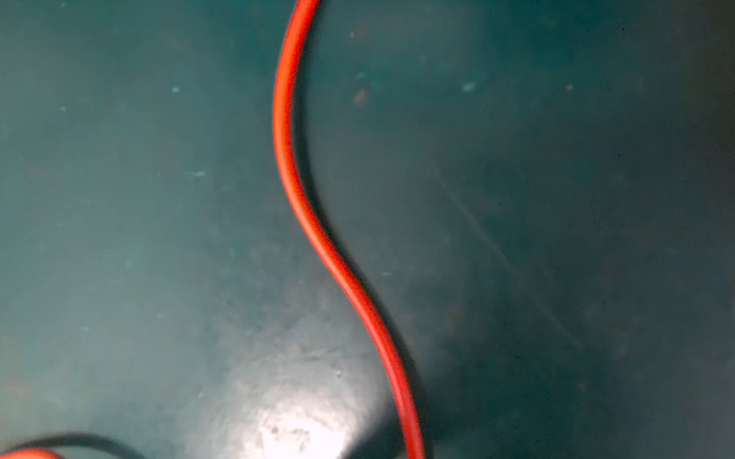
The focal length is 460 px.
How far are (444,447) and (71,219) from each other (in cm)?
10.0

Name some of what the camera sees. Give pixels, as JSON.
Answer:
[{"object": "red cable", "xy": [282, 159]}]

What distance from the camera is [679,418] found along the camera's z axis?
3.15 inches

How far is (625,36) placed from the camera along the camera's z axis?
81 millimetres

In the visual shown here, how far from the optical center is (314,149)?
0.096 meters

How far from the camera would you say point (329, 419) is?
0.097 meters

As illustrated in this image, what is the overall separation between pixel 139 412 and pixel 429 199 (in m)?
0.085

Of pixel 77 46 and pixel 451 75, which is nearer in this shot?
pixel 451 75

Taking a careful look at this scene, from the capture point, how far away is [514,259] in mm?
86

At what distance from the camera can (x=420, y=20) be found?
89 mm

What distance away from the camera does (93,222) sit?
11.1cm

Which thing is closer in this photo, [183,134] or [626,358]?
[626,358]

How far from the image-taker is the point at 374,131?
3.64 inches

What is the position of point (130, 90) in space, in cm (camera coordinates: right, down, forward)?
(-5.3, -2.8, 10.7)

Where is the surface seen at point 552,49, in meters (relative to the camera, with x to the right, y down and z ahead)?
(0.033, -0.029, 0.084)

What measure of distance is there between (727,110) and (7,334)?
0.542ft

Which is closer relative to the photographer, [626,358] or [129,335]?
[626,358]

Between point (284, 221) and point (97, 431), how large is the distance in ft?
0.238
